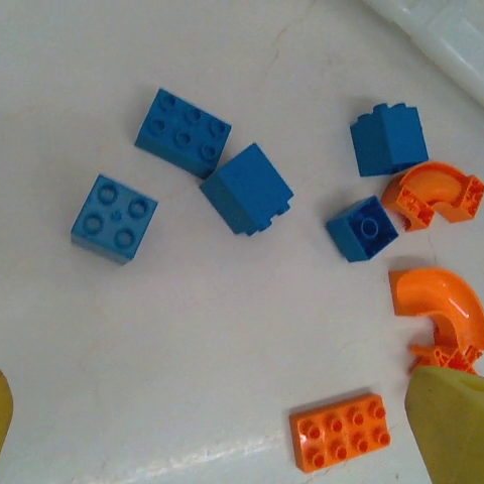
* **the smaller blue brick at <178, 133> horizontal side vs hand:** left
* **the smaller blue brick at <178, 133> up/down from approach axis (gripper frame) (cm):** up by 3
